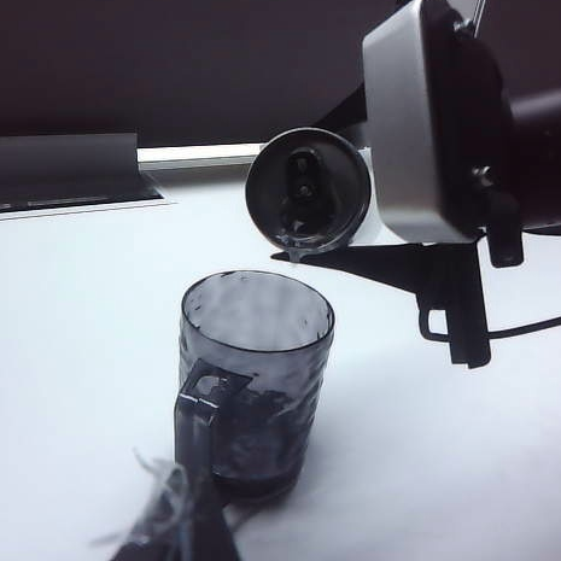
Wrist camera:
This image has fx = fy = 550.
Input: Still short of the cup at [255, 381] after the jaws advance 6.7 cm straight ahead? Reply YES or NO.
Output: YES
Input: How far apart sideways are the gripper tips and the cup at [255, 381], and in what direction in cm?
Output: 1.4 cm right, roughly.
